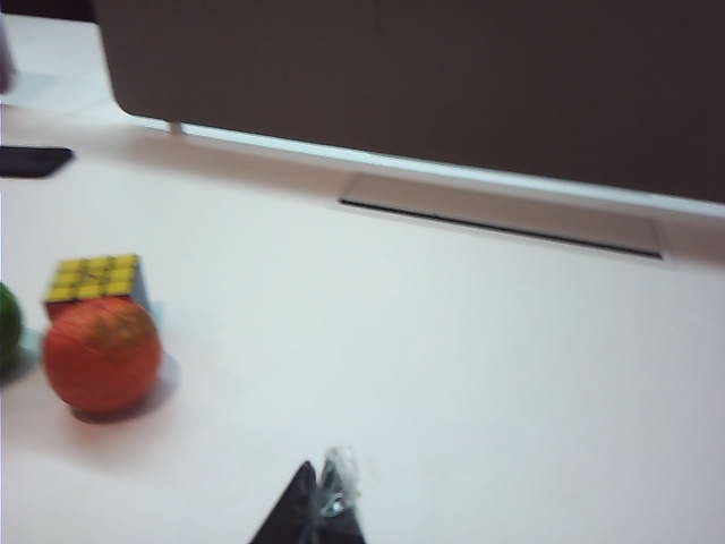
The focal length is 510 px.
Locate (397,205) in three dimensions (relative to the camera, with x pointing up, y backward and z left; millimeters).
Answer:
(80, -635, -35)

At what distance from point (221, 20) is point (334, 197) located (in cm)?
28.3

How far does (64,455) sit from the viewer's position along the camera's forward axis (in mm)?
324

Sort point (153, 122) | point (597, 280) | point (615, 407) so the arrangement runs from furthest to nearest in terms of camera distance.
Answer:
point (153, 122)
point (597, 280)
point (615, 407)

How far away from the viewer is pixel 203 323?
436 mm

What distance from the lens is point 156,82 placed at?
76.0 centimetres

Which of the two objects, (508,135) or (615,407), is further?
(508,135)

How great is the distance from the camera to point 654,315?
472 mm

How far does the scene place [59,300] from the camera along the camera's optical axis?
36.3 centimetres

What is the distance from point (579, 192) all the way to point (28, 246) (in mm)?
651

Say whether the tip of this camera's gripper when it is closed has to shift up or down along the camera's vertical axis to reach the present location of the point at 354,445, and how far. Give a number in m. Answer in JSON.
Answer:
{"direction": "down", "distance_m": 0.078}

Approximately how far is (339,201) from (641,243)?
0.35 meters

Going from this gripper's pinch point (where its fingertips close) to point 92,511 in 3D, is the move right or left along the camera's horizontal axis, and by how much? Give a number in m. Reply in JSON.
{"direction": "left", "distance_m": 0.148}

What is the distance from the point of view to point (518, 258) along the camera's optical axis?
1.782ft

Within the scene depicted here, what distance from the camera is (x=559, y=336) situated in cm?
44.3

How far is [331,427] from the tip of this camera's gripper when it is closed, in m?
0.27

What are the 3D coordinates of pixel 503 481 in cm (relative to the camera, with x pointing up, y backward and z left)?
(-13.2, -32.3, -8.4)

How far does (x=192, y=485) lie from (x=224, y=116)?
58.1 cm

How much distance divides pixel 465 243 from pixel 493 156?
172mm

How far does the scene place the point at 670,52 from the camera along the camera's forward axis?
1.827ft

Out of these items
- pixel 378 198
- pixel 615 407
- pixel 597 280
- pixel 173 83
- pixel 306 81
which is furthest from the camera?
pixel 173 83

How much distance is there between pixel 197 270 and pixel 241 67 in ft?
1.14

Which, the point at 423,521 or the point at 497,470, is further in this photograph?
the point at 497,470

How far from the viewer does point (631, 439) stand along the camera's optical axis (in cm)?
35.5

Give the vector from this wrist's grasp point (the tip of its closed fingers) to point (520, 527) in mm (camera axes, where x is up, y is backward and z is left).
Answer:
(-111, -202, -96)

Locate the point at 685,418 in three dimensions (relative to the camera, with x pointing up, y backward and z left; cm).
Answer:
(-10.7, -37.2, -22.8)

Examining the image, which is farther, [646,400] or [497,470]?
[646,400]
